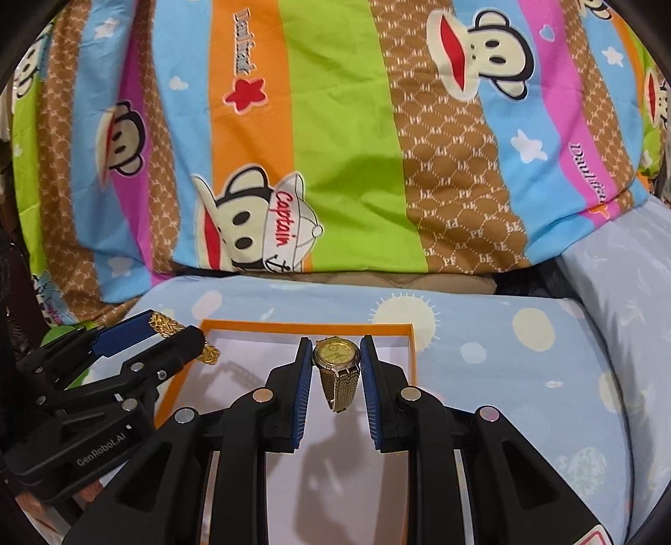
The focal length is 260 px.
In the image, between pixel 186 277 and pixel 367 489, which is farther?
pixel 186 277

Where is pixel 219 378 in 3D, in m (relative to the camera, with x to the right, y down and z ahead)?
(-0.114, 0.093, 0.222)

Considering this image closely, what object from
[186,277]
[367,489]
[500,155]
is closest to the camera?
[367,489]

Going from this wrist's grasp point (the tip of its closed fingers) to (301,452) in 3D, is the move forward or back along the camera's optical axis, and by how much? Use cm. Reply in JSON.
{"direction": "forward", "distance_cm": 3.6}

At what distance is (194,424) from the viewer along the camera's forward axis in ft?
0.200

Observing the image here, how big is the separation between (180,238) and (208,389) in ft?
1.005

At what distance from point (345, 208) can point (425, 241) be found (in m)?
0.118

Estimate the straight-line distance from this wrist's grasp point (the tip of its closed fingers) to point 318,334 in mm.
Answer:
102

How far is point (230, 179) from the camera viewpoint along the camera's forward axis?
343 mm

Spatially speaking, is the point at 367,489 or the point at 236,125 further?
the point at 236,125

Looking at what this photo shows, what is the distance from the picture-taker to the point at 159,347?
109 millimetres

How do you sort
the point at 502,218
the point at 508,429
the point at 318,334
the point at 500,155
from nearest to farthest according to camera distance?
1. the point at 508,429
2. the point at 318,334
3. the point at 502,218
4. the point at 500,155

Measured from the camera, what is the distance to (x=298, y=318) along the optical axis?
266 millimetres

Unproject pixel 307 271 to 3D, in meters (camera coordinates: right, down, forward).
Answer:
(-0.040, -0.014, 0.351)

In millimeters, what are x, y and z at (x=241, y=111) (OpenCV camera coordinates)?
(-146, -261, 317)

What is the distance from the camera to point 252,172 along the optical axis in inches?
13.65

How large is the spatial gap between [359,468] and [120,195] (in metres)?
0.647

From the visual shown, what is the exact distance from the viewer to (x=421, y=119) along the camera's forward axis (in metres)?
0.295

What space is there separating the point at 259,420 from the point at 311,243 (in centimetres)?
30.9

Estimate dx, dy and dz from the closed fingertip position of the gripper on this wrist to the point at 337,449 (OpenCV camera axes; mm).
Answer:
(-1, 87, 34)

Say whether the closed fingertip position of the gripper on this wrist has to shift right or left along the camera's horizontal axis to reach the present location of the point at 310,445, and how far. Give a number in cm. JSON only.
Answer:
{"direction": "left", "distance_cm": 2.1}

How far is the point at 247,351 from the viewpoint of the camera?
24.2cm

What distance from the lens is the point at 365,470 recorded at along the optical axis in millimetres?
148

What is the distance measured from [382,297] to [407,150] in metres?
0.193

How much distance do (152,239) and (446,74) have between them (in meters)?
0.610

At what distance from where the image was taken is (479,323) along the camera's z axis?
22.4 centimetres

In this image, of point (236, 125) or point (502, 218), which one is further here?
point (236, 125)
